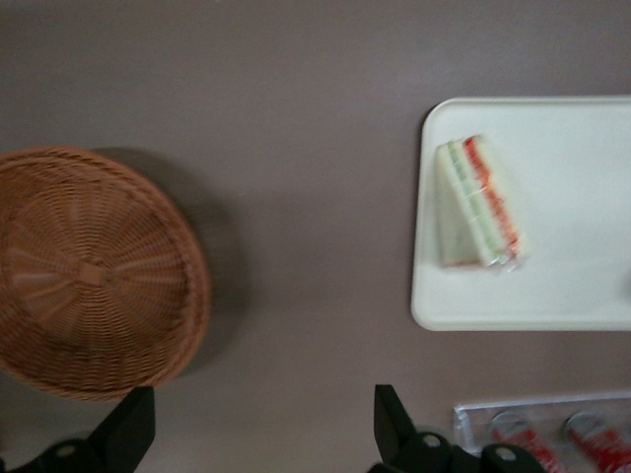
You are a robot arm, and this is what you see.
Checking: how far is the cream tray at x=571, y=287 from my camera right now, in centimetres? 45.1 cm
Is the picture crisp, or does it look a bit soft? It looks a bit soft and slightly blurry.
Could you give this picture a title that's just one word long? Tabletop
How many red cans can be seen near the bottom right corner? Two red cans can be seen there.
Camera distance of the sandwich at x=478, y=208, in centimetres? 35.0 cm
Please determine how far apart the cream tray at x=571, y=287 and the sandwich at x=478, y=208 are. [centimetres] 20.3 cm
